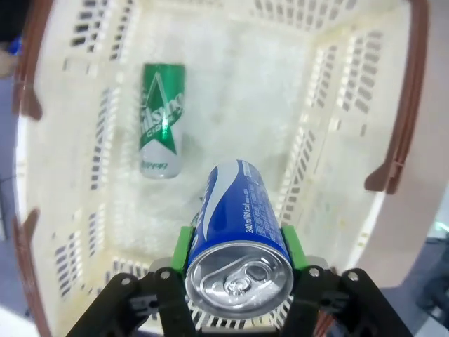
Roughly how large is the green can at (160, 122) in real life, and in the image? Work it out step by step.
Actual size ≈ 12.8 cm
Edge pixels: (159, 178), (163, 63)
Size in the image = √((163 - 159)² + (178 - 63)²) = 115 px
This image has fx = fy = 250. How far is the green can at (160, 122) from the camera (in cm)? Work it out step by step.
Depth = focal length × actual size / size in the image = 250 × 12.8 / 115 = 27.8 cm
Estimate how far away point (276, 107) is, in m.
0.32
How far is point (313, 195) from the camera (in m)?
0.24
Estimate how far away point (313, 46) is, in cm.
29.7
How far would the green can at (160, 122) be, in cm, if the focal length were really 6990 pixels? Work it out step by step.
Depth = focal length × actual size / size in the image = 6990 × 12.8 / 115 = 778.0 cm
